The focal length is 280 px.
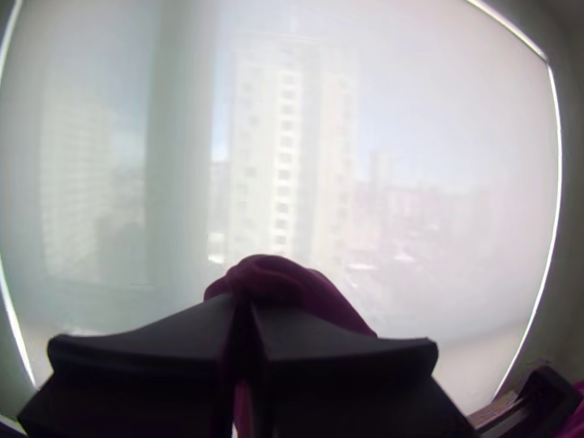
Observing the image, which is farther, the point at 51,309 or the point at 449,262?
the point at 449,262

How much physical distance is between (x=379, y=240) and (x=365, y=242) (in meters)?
0.036

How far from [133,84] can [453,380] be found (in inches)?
51.69

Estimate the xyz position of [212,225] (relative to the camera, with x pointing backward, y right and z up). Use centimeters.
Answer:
(-54.0, -15.6, -1.2)

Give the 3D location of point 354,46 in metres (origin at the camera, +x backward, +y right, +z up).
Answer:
(-0.524, 0.155, 0.375)

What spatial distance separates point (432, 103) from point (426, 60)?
113mm

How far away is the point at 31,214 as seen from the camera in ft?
1.459

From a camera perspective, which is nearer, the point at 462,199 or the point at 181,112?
the point at 181,112

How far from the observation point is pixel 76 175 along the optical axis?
1.508ft

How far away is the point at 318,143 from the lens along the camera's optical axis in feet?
1.808

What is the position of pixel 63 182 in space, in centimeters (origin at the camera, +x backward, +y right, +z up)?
(-45.4, -48.8, 8.6)

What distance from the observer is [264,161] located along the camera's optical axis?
538mm

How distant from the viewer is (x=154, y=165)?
0.496 meters

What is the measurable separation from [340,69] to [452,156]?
35.3 cm

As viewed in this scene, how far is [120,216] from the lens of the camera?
0.497 meters

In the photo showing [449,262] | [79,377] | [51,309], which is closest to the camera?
[79,377]

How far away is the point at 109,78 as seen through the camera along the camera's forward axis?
1.433 feet

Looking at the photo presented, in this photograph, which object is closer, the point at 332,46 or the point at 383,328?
the point at 332,46

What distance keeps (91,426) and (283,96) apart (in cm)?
56.8

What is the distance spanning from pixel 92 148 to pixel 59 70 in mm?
226

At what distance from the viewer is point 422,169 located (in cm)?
60.8

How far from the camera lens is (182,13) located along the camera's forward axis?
438mm

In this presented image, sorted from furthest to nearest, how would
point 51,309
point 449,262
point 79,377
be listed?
1. point 449,262
2. point 51,309
3. point 79,377
